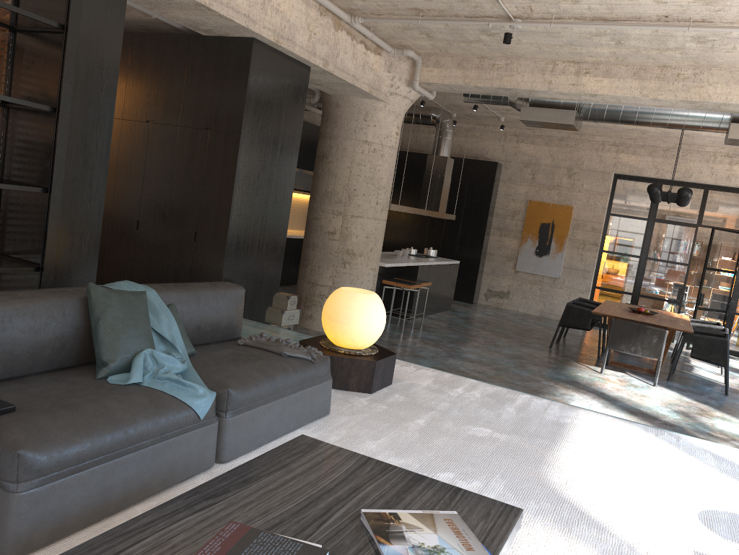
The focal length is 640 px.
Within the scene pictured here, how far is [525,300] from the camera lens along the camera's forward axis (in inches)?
533

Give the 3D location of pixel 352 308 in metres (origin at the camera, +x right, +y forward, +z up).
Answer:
(-0.12, 4.37, -0.21)

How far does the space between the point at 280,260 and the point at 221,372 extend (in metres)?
3.81

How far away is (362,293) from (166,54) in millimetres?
3372

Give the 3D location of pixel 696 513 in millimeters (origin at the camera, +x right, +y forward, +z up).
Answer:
(1638, 3202, -1179)

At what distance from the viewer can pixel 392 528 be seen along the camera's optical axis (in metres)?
1.88

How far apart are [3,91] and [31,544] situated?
11.2 ft

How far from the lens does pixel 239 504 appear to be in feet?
6.31

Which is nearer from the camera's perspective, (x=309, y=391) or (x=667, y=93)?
(x=309, y=391)

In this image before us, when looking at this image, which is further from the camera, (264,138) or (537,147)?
(537,147)

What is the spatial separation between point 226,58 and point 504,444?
4.17 metres

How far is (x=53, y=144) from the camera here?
13.4 feet

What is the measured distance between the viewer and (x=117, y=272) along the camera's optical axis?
648 centimetres

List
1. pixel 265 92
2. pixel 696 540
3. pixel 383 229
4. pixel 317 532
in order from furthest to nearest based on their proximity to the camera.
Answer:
pixel 383 229 > pixel 265 92 > pixel 696 540 > pixel 317 532

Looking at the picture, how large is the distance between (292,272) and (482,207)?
14.1 feet

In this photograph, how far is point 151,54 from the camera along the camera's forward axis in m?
6.19

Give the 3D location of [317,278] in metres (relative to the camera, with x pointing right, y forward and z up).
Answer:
(-0.67, 8.34, -0.01)

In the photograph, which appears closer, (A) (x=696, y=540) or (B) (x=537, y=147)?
(A) (x=696, y=540)

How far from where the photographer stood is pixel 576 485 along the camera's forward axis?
331cm

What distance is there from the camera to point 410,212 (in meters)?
10.0

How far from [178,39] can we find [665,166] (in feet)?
32.1

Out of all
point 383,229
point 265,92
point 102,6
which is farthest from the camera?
point 383,229

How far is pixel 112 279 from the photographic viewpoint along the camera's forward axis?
21.3ft
